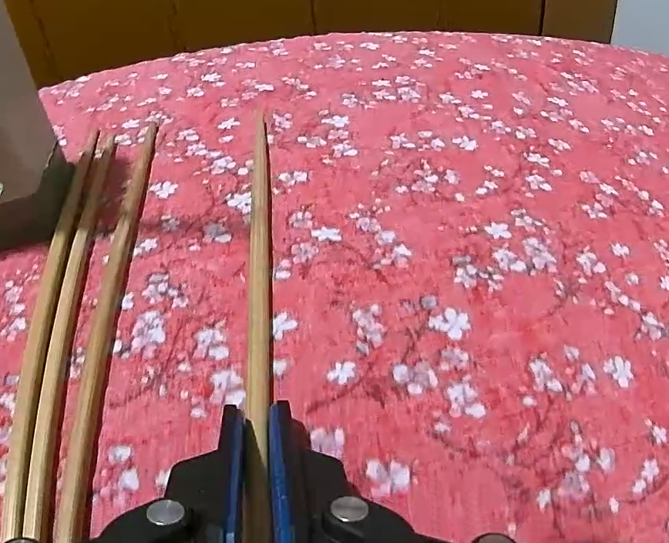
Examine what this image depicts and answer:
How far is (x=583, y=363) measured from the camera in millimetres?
140

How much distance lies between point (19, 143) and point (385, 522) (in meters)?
0.19

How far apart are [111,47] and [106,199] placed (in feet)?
4.01

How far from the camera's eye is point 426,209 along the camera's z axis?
0.19 metres

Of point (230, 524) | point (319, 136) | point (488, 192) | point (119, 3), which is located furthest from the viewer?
point (119, 3)

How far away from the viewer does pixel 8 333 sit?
0.15 metres

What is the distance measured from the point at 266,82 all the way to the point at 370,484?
23.4 centimetres

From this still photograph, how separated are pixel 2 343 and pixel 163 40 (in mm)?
1275

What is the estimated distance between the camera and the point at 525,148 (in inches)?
8.77

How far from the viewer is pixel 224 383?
0.14 metres

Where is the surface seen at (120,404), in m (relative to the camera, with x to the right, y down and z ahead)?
(-0.065, 0.041, 0.131)

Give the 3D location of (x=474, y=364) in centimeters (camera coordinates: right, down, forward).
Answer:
(4.4, 2.8, 14.1)

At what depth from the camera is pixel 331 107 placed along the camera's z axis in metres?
0.25

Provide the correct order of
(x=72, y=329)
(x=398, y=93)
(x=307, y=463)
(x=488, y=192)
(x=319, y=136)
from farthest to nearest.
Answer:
1. (x=398, y=93)
2. (x=319, y=136)
3. (x=488, y=192)
4. (x=72, y=329)
5. (x=307, y=463)

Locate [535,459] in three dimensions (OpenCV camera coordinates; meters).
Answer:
(0.059, 0.051, 0.120)

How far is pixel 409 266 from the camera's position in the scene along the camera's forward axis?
168 millimetres

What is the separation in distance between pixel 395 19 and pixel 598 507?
145.2 cm

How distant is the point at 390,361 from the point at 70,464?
3.95 inches

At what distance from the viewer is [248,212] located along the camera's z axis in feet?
0.62

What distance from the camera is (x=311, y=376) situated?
0.14 m

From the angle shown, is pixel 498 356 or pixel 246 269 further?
pixel 246 269

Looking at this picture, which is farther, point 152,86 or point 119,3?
point 119,3

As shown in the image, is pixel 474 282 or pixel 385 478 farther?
pixel 474 282
